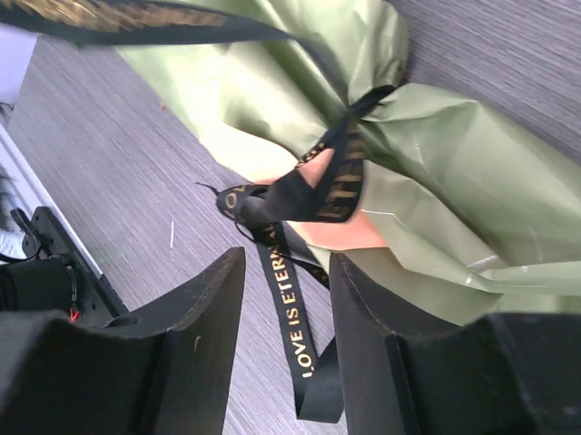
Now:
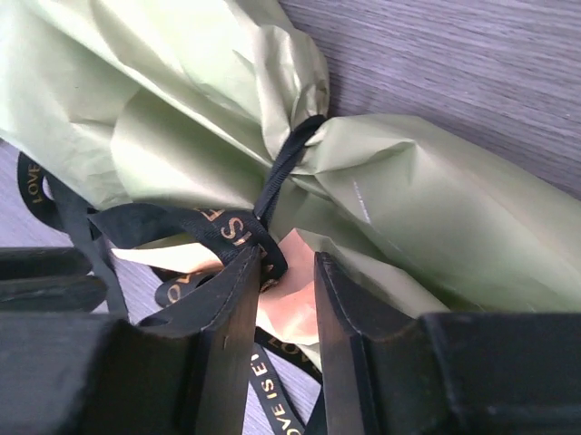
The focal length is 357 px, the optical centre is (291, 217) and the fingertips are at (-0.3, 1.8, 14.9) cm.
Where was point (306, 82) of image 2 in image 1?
[395, 55]
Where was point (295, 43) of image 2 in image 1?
[398, 23]
